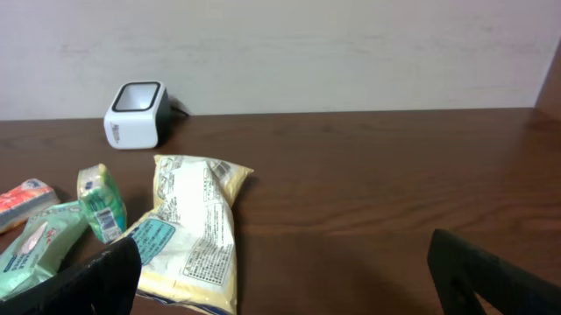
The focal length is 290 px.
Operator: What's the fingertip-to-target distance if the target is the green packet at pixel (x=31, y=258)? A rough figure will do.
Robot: 29 centimetres
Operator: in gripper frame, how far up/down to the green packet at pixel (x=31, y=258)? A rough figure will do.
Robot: 13 centimetres down
